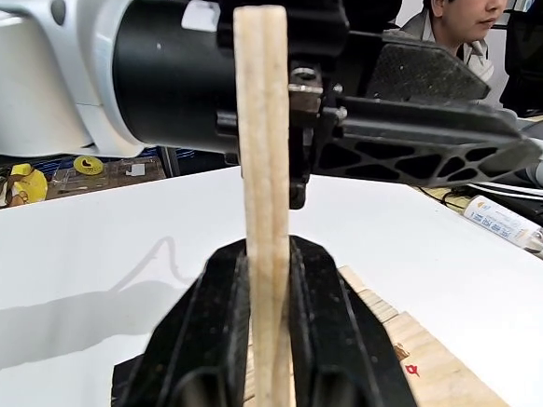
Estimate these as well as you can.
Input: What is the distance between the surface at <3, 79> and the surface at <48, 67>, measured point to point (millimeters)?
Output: 14 millimeters
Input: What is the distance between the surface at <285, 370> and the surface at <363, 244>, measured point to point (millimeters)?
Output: 302 millimeters
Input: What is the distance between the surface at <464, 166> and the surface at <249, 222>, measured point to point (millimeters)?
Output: 72 millimeters
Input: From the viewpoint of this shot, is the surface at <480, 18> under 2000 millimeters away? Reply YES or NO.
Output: YES
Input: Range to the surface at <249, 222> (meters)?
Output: 0.078 meters
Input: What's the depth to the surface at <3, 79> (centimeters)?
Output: 8.8 centimeters
